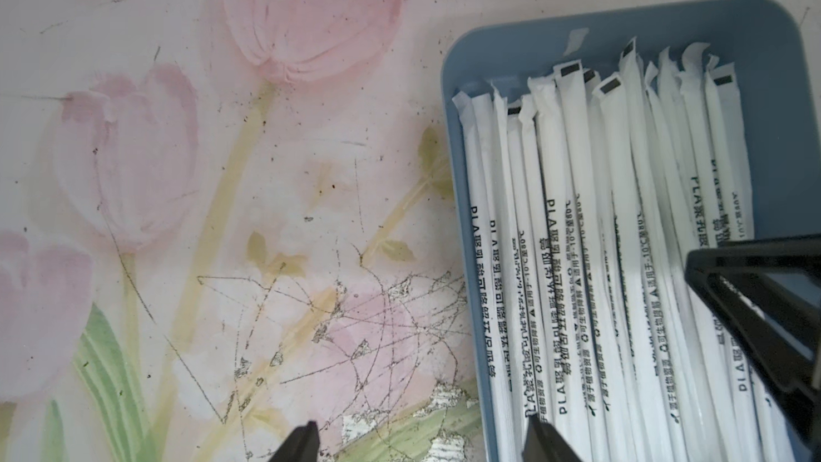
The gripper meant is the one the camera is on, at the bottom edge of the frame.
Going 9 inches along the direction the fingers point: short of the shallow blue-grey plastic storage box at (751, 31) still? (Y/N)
N
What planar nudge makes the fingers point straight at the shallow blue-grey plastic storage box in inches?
6.9 inches right, 3.5 inches up
